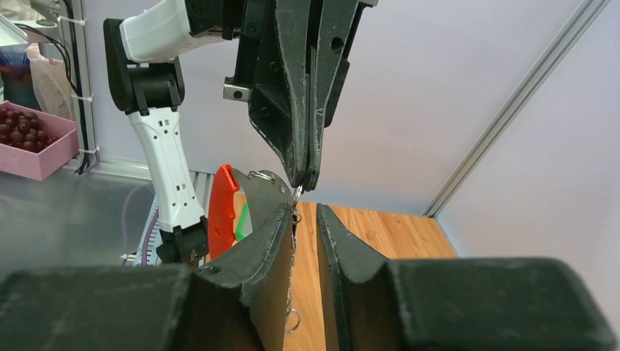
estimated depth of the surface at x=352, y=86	75.3 centimeters
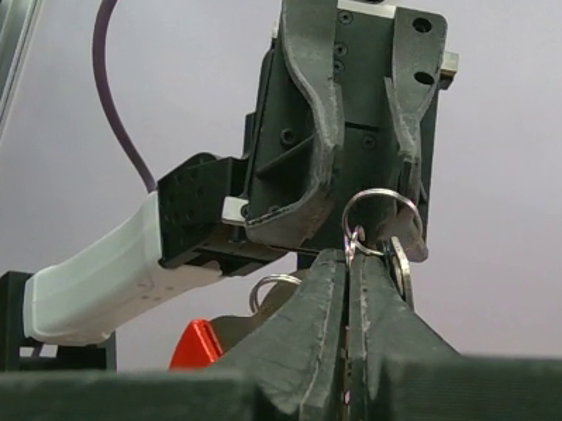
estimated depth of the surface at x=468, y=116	73.6 centimeters
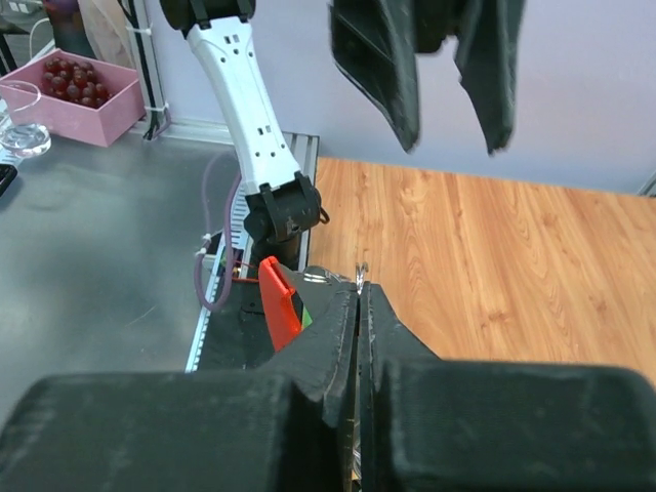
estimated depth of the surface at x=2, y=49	145.5 centimeters
